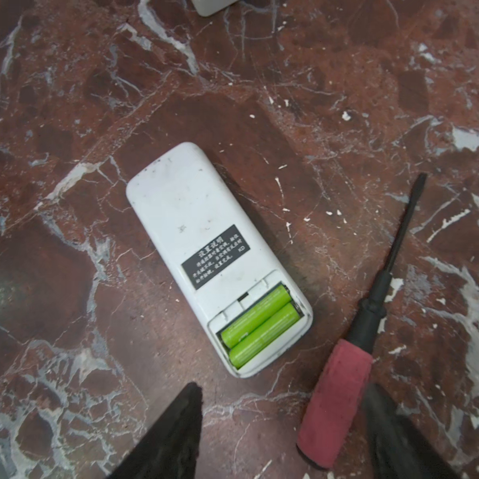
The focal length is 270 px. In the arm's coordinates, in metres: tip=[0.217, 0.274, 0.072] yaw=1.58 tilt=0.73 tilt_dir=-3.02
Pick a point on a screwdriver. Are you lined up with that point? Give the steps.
Screwdriver: at (333, 406)
Spot straight below the gripper: (288, 363)
Error right in the picture ≈ 0.024 m
Error up in the picture ≈ -0.014 m
Picture right, in the arm's axes = (cos(yaw), sin(yaw)) = (cos(1.58), sin(1.58)) = (-0.009, 1.000)
Picture up, in the arm's axes = (-sin(yaw), cos(yaw)) = (-1.000, -0.009)
Move = error right × picture right + error up × picture up = 0.024 × (-0.009, 1.000) + (-0.014) × (-1.000, -0.009) = (0.014, 0.024) m
New position = tip + move = (0.217, 0.274) + (0.014, 0.024) = (0.231, 0.298) m
Distance to move = √(0.014² + 0.024²) = 0.028 m
Lined up (within 0.02 m)? 0.028 ≥ 0.02, so no
